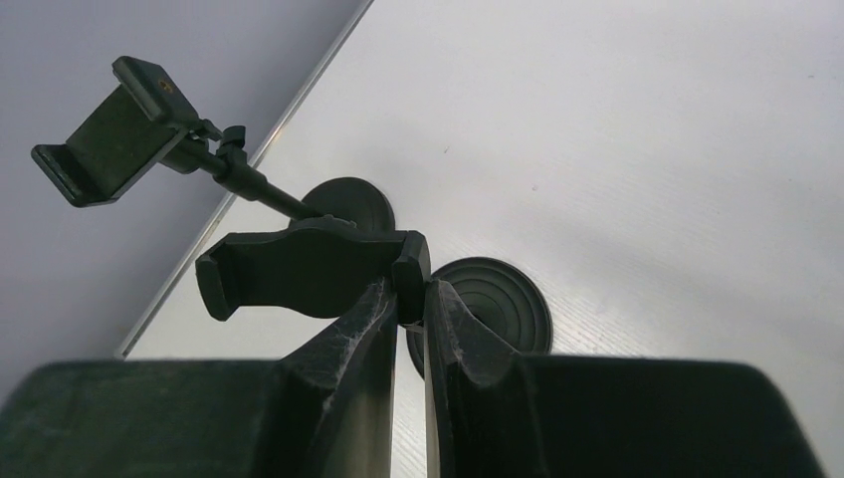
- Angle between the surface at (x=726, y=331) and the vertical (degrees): 90
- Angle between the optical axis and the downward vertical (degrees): 28
